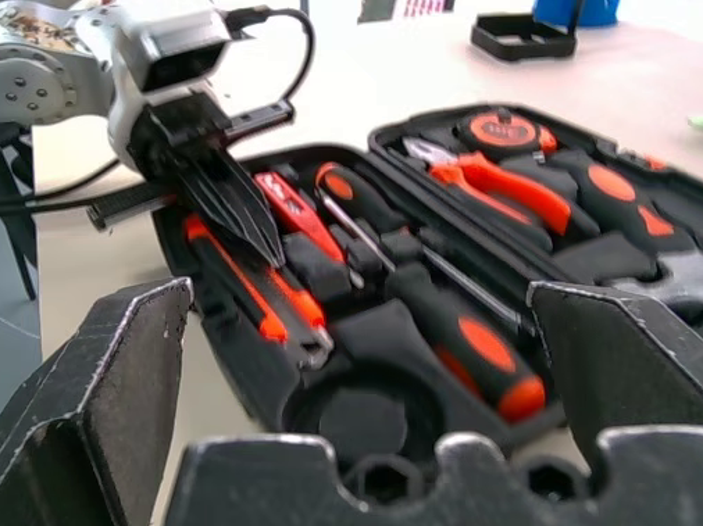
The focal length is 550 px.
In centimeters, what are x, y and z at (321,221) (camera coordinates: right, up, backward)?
(-1.7, 2.3, -30.9)

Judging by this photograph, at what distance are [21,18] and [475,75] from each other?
0.446 meters

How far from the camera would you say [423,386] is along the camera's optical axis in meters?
0.211

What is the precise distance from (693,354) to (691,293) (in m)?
0.221

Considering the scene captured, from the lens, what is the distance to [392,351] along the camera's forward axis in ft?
0.732

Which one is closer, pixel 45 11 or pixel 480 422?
pixel 480 422

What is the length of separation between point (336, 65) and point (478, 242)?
42.5 cm

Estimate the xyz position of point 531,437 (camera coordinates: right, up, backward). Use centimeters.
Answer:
(6.1, -6.0, -18.8)

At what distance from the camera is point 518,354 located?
23.2cm

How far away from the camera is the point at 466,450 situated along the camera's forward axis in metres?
0.052

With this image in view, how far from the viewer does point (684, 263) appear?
0.900ft

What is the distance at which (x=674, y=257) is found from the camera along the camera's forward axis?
27.7cm

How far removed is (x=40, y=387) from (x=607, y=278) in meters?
0.259

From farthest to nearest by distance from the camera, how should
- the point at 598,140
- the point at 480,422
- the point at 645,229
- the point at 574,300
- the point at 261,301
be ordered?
the point at 598,140 → the point at 645,229 → the point at 261,301 → the point at 480,422 → the point at 574,300

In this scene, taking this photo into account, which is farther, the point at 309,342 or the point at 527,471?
the point at 309,342

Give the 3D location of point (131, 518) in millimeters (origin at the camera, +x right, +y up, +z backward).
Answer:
(-27, -32, -65)

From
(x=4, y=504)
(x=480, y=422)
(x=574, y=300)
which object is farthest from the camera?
(x=480, y=422)

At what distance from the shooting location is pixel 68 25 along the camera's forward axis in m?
0.304

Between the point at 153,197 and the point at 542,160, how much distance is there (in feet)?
0.811

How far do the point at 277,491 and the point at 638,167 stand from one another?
1.169 ft

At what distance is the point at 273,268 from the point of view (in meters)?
0.261

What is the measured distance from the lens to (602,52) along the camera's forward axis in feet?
2.208

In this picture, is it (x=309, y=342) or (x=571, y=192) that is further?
(x=571, y=192)
